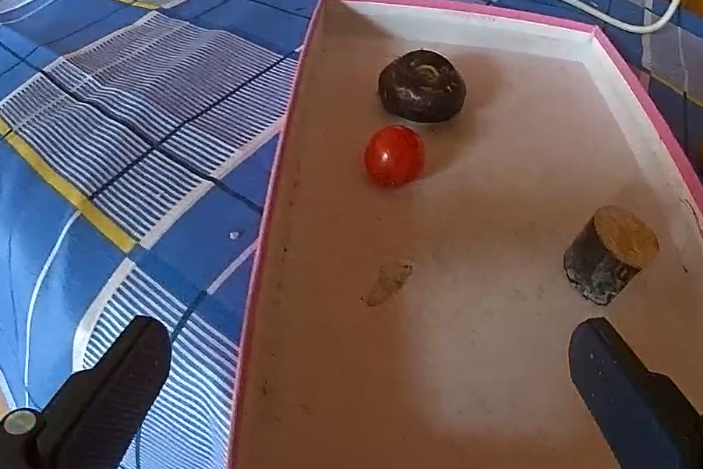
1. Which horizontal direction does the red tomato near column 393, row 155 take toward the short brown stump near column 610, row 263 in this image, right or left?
right
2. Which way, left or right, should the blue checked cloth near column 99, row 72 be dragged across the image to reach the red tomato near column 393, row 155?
right
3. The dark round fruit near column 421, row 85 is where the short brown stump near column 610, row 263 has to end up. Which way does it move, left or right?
left
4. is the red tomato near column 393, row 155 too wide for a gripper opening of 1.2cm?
yes
